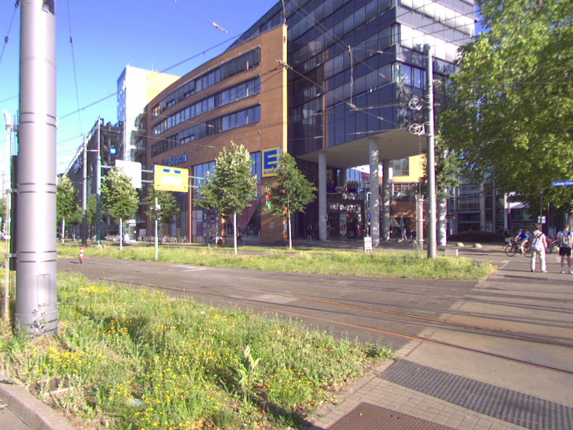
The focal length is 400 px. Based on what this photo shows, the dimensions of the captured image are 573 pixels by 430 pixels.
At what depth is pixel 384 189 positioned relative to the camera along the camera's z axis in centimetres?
4872

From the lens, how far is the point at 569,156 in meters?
26.4

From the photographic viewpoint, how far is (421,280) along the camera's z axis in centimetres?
1361

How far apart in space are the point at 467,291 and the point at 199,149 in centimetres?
4654

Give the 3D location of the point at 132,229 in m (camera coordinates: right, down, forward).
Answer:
(-27.44, 2.54, 70.76)

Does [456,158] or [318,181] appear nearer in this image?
[456,158]

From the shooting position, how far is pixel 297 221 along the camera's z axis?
1865 inches

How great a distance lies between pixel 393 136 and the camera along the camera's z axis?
36467 mm

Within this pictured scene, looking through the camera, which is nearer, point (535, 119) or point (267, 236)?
point (535, 119)

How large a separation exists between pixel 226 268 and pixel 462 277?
9.82 m

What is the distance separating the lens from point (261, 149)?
45.2m

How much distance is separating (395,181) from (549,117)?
4407 cm

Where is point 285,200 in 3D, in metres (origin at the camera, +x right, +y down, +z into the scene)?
(-0.09, -1.20, 33.74)

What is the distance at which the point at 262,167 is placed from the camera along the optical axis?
4467 cm

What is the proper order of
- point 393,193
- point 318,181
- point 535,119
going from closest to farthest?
point 535,119 < point 318,181 < point 393,193

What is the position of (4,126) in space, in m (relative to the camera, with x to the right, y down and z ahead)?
(-4.02, -1.24, 5.56)

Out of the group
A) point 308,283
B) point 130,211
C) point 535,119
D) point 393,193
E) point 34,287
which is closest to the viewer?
point 34,287

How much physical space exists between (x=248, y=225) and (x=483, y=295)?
3767 cm

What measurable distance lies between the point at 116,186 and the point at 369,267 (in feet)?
81.0

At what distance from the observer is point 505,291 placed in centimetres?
1141

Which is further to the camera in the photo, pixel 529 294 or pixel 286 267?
pixel 286 267

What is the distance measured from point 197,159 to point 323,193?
19.7m

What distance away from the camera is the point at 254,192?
23010mm
